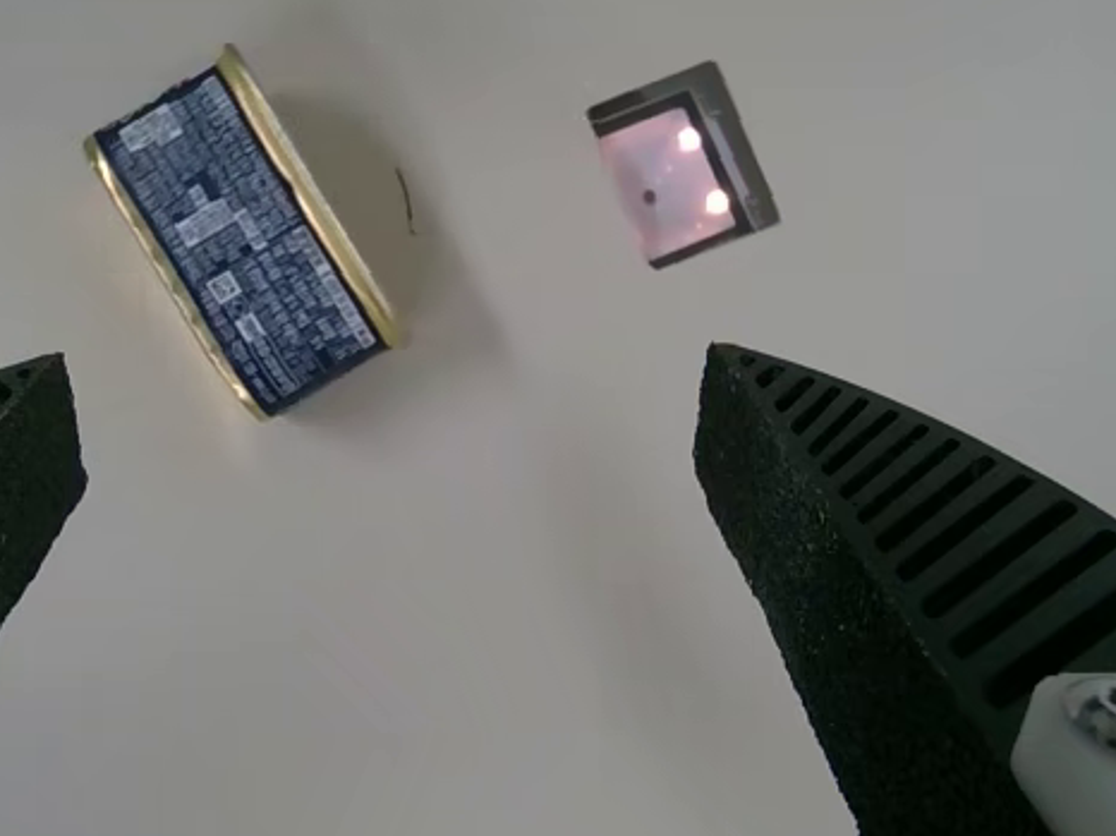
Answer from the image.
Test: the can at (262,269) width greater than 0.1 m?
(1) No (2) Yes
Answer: (1)
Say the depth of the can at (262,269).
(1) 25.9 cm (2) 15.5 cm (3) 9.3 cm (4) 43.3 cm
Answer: (1)
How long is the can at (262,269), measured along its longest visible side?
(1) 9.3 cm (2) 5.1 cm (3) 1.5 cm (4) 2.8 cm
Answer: (1)
